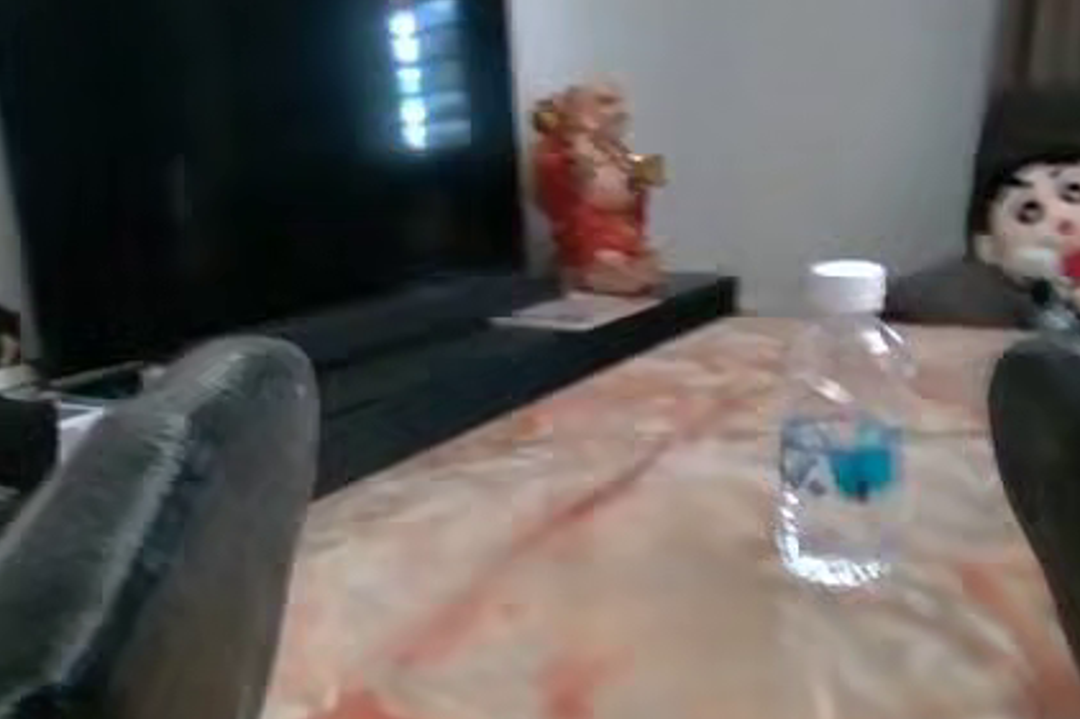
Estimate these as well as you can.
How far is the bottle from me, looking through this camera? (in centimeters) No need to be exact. 42
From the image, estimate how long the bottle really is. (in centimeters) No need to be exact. 14
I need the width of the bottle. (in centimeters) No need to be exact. 5
